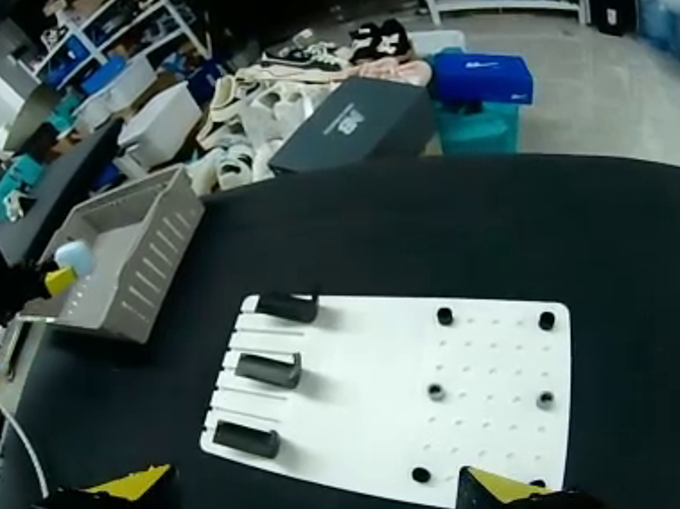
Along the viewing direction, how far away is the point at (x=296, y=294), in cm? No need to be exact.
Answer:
36 centimeters.
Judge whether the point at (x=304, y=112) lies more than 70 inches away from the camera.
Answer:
No.
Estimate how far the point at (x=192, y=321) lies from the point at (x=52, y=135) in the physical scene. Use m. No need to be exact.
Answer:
3.66 meters.
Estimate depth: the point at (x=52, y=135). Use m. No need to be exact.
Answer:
2.72 meters.
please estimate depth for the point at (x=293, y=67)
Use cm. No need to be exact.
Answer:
106 centimeters.
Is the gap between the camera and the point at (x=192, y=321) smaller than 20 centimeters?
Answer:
No.
